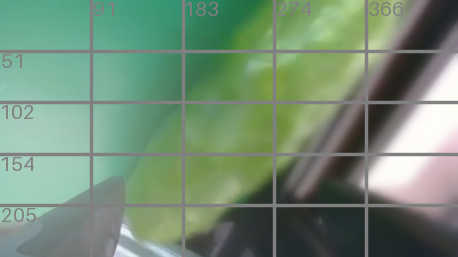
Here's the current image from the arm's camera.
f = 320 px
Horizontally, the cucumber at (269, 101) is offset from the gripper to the right.
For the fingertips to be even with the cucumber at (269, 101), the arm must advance 1.9 cm.
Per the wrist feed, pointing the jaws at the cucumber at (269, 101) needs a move up.
